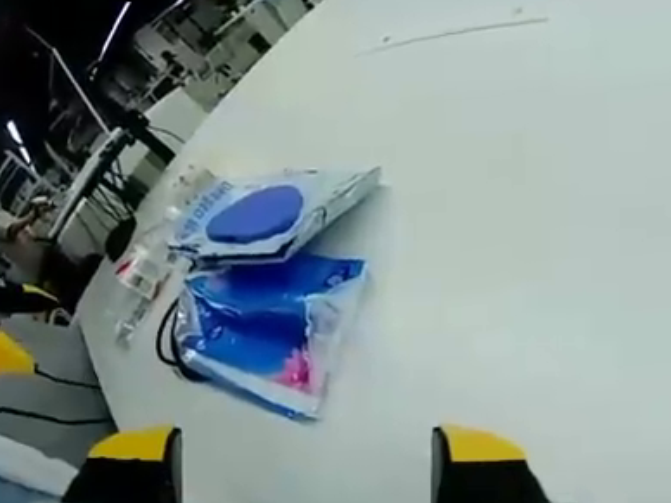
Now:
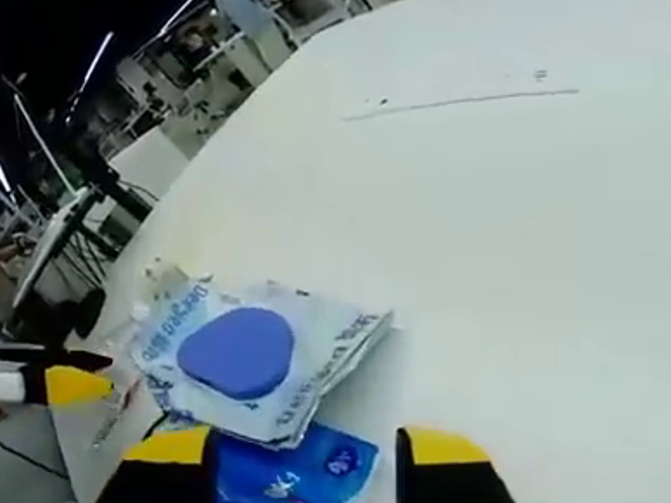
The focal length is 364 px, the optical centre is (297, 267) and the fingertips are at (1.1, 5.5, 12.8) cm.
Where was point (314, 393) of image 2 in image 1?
[314, 218]
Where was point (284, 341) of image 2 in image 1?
[295, 202]
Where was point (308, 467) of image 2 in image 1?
[311, 285]
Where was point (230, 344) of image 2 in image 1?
[251, 210]
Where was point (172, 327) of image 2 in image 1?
[202, 212]
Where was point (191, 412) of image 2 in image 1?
[215, 253]
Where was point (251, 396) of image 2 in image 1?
[264, 236]
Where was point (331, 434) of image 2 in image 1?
[329, 262]
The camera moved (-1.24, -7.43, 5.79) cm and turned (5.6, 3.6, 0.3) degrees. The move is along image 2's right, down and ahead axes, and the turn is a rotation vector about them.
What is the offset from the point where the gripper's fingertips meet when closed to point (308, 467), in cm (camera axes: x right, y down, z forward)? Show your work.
Match in image 1: (311, 285)
Lens distortion: too large to triangulate
Depth by eye ≈ 18.0 cm
Right of the camera ≈ 0.6 cm
Down from the camera ≈ 11.1 cm
From the fingertips = (right, down, depth) − fingertips = (0.6, 11.1, 18.0) − (1.1, 5.5, 12.8) = (-0.5, 5.6, 5.2) cm
Between the fingers? no
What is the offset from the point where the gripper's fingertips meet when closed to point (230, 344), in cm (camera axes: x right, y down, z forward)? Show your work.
Match in image 1: (251, 210)
Lens distortion: small
With the camera's turn undone = (251, 210) rotated by (-5.6, -3.6, -0.3) degrees = (228, 246)
Shift in y = 246 − 344 = -98 px
Pixels from centre = 246 − 267 = -21 px
Depth = (focal length × move down − pixels from centre × move ahead) ÷ shift = (364 × (-7.43) − (-21) × 5.79) ÷ (-98) = (-2704.52 − (-121.59)) ÷ (-98) = -2582.93 ÷ (-98) = 26.4 cm
Right of the camera ≈ -4.9 cm
Down from the camera ≈ 5.8 cm
From the fingertips = (right, down, depth) − fingertips = (-4.9, 5.8, 26.4) − (1.1, 5.5, 12.8) = (-6.0, 0.3, 13.6) cm
Between the fingers? no
